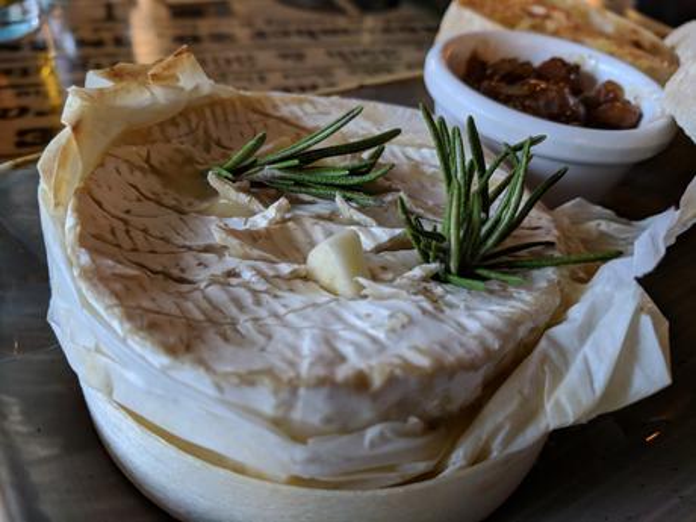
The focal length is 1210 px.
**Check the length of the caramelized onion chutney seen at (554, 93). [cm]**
I make the caramelized onion chutney seen at (554, 93) about 5.6 cm.

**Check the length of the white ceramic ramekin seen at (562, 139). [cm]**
I make the white ceramic ramekin seen at (562, 139) about 7.4 cm.

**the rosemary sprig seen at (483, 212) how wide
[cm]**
4.5 cm wide.

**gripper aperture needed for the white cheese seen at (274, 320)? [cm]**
9.4 cm or so.

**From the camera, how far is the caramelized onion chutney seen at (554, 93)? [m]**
Roughly 0.363 m from the viewpoint.

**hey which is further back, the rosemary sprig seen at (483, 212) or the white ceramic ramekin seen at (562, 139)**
the white ceramic ramekin

